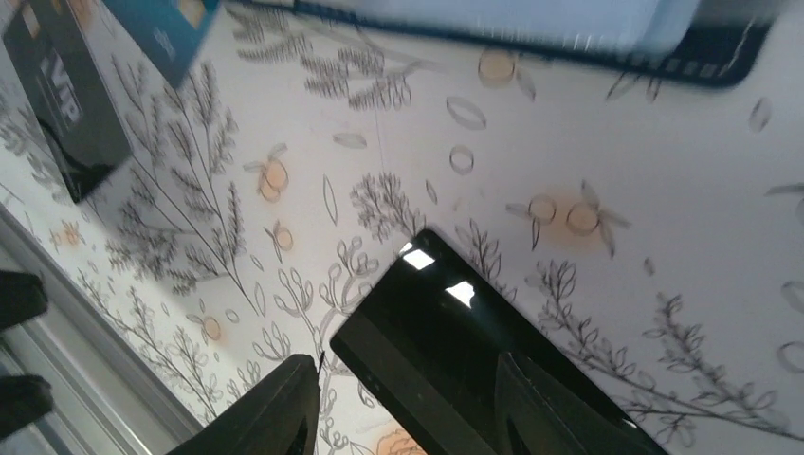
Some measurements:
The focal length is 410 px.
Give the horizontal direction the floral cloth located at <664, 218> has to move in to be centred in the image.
left
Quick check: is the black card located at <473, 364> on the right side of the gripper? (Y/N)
Y
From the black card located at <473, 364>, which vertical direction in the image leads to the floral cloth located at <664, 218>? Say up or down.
up
